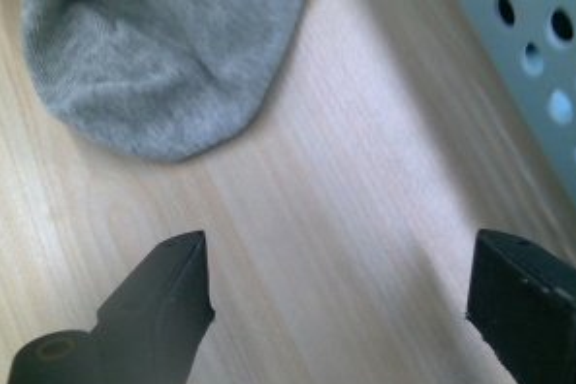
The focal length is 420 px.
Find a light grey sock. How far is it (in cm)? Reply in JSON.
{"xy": [152, 70], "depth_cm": 13.3}
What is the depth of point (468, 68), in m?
0.136
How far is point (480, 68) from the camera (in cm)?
13.6
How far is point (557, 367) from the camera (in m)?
0.070
